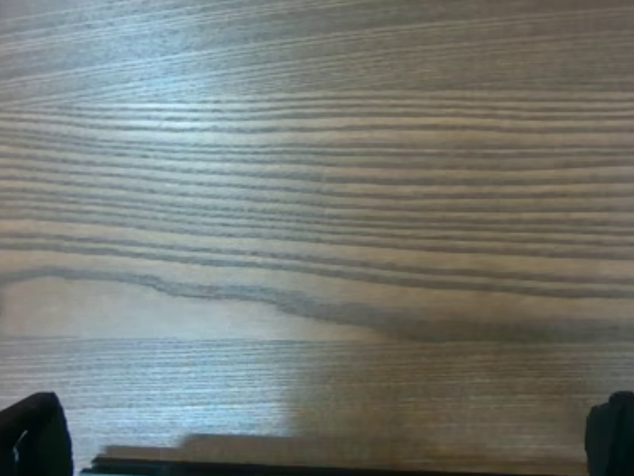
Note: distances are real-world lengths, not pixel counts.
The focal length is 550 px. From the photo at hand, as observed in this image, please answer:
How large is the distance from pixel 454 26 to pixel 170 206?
201 mm

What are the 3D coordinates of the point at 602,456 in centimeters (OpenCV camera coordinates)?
(5.0, 3.8, 9.4)

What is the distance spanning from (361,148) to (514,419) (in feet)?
0.607

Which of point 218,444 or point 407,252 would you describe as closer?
point 407,252

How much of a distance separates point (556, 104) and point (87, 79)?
28.3 centimetres

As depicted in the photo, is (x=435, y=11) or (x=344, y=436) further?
(x=344, y=436)

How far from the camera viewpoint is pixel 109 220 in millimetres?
357

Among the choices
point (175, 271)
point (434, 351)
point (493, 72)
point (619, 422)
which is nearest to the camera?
point (619, 422)

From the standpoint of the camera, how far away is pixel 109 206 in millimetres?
356

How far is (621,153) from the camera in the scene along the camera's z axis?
29.9cm

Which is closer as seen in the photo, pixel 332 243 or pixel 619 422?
pixel 619 422

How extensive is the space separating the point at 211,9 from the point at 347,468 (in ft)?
0.964

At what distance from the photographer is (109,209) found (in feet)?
1.169

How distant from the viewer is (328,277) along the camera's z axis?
33.6cm

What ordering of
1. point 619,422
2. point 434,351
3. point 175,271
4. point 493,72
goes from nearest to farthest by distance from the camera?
point 619,422 < point 493,72 < point 434,351 < point 175,271

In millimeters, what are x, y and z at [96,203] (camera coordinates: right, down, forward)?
(-141, -22, 358)

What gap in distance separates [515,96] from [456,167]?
52mm

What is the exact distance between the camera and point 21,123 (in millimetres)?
360

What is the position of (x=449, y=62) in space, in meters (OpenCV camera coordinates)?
(0.076, -0.100, 0.309)

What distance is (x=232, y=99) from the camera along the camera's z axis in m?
0.334

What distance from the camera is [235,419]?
357 millimetres

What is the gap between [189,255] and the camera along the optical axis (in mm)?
350

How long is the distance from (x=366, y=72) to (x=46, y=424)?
0.885 ft
